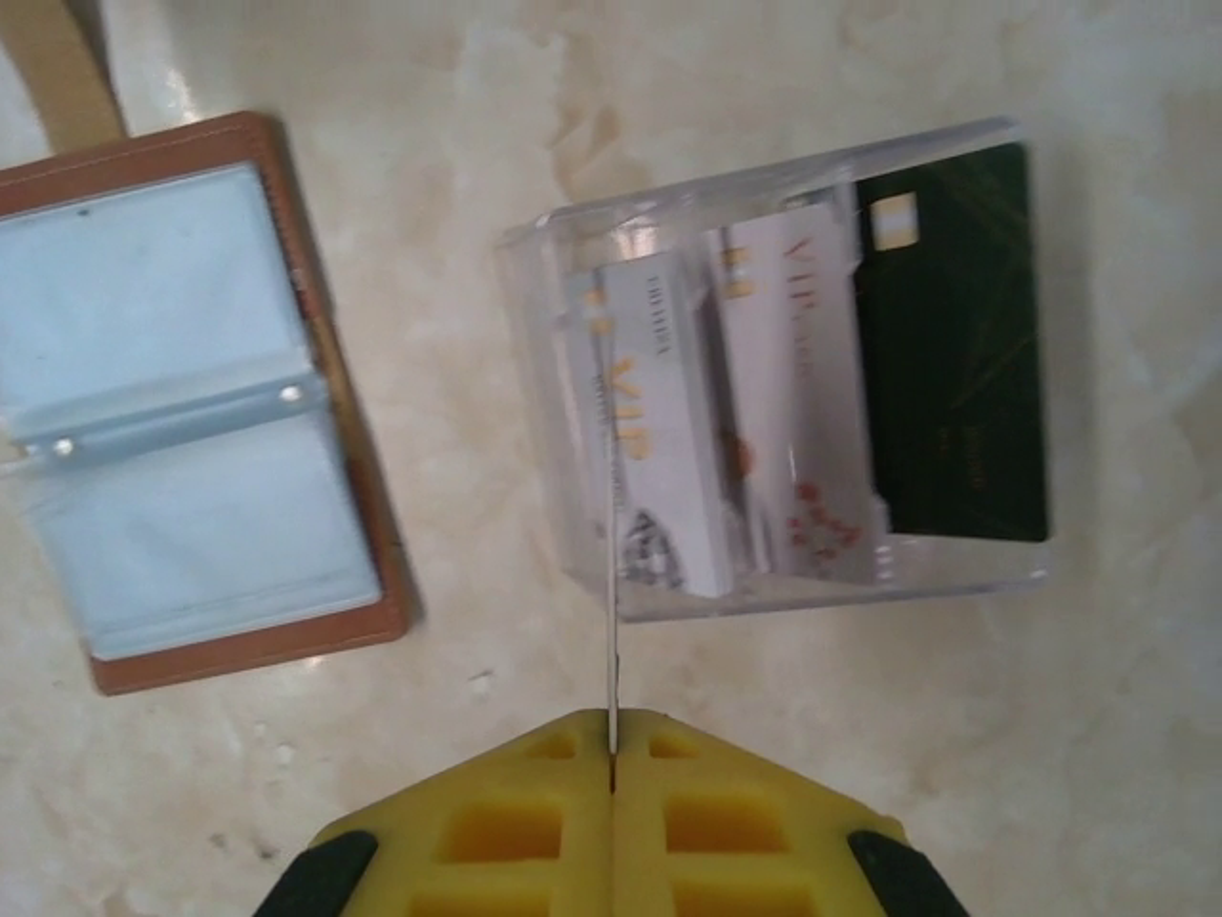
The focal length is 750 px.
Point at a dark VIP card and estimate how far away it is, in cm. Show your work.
Pixel: (948, 323)
Edges: (938, 164), (961, 535)
Size in the image = sqrt((961 - 938)^2 + (535 - 164)^2) = 372 px
True size: about 8.3 cm
Depth = focal length * true size / size in the image = 750 * 8.3 / 372 = 16.7 cm
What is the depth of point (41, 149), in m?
0.212
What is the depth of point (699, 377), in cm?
18.1
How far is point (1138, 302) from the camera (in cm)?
21.8
